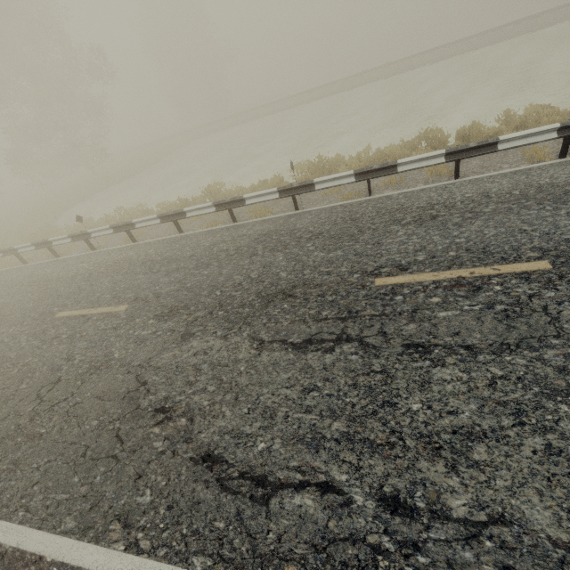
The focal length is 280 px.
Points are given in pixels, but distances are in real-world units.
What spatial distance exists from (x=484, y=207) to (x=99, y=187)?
29137 millimetres

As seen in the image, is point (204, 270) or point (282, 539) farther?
point (204, 270)

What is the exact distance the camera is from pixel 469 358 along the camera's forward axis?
3.12 meters

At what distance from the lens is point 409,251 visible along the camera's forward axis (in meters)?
4.88

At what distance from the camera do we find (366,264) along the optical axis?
493 centimetres

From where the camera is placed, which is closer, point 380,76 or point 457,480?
point 457,480

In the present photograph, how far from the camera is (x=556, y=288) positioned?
11.4 feet

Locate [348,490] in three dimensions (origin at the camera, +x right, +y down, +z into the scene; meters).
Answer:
(0.57, 1.84, 2.56)

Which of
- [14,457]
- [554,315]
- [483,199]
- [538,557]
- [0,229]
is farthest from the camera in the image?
[0,229]

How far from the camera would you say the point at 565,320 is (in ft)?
10.3

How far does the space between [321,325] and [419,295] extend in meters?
1.44

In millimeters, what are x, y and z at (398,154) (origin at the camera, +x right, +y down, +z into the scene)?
(3477, -3995, 8727)

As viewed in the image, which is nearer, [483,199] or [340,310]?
[340,310]

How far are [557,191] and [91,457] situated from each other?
8.36m

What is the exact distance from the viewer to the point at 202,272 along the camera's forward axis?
6484mm

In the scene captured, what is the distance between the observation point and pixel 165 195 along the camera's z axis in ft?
57.7

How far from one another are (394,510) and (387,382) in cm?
116

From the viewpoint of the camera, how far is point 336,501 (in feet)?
8.28

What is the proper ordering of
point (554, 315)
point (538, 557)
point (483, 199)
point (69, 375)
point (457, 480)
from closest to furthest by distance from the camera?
point (538, 557) < point (457, 480) < point (554, 315) < point (69, 375) < point (483, 199)
